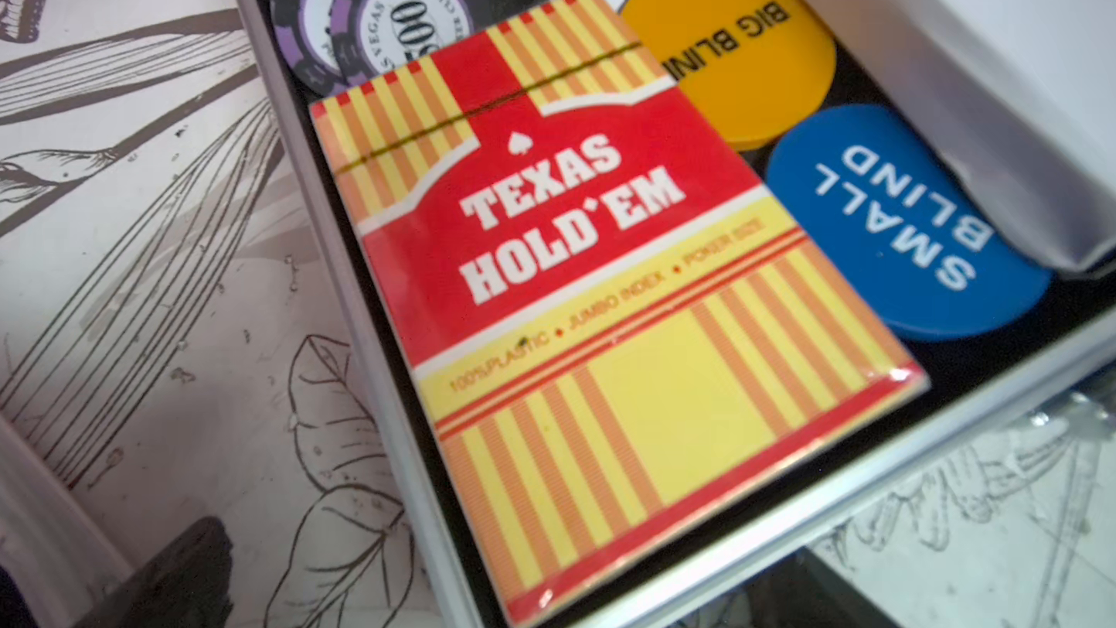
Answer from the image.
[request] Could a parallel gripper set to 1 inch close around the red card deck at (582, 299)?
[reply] no
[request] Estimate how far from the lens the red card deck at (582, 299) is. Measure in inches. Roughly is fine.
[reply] 3 inches
